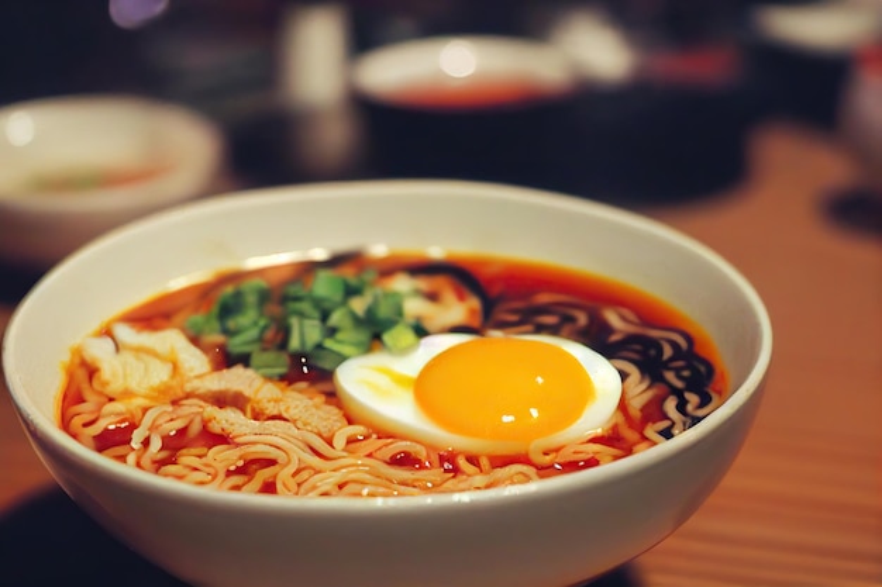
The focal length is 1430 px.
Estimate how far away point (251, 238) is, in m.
0.374
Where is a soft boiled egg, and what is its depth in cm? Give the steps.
Location: (483, 393)
Opposite edges: (337, 390), (619, 393)
Apparent size = √((619 - 337)² + (393 - 390)²) = 282 px
True size ≈ 6.2 cm
Distance = focal length × true size / apparent size = 1430 × 6.2 / 282 = 31.4 cm
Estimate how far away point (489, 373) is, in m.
0.315
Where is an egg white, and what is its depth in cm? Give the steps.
Location: (405, 418)
Opposite edges: (337, 390), (616, 401)
Apparent size = √((616 - 337)² + (401 - 390)²) = 279 px
True size ≈ 6.2 cm
Distance = focal length × true size / apparent size = 1430 × 6.2 / 279 = 31.8 cm
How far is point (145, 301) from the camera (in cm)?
35.7
